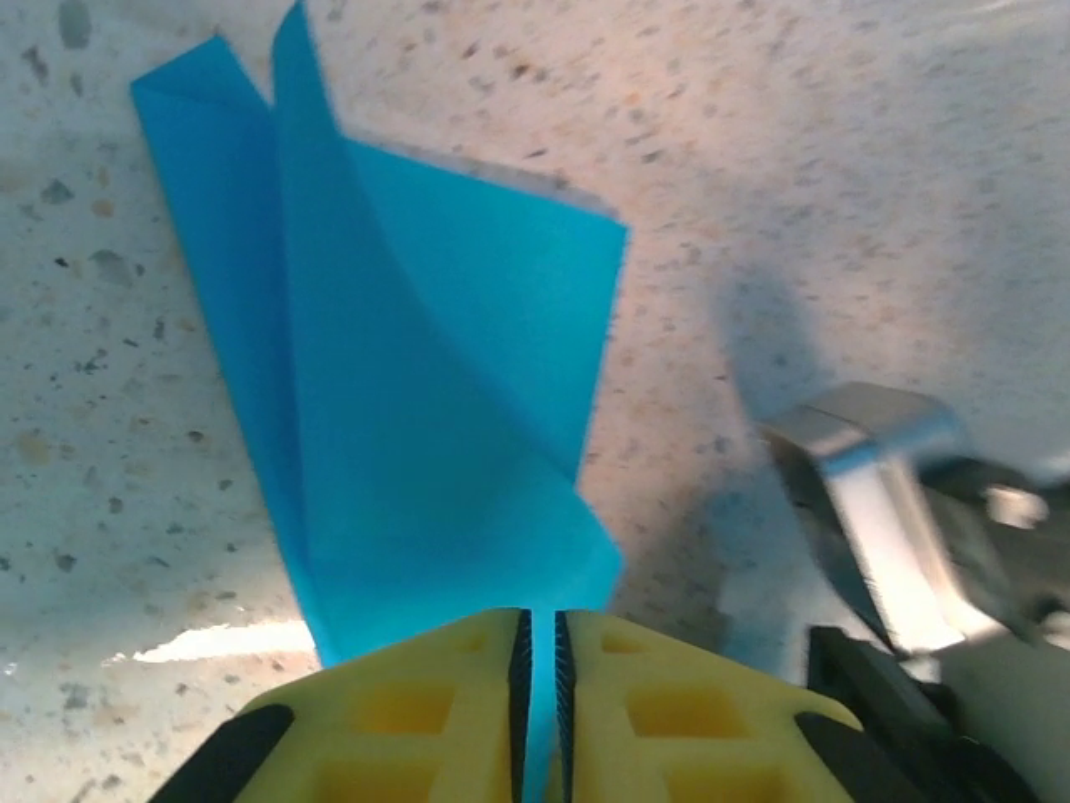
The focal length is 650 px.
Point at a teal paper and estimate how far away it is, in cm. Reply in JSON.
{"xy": [407, 313], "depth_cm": 10.6}
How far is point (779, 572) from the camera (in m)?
0.178
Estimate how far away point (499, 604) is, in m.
0.128
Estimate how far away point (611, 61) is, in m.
0.117
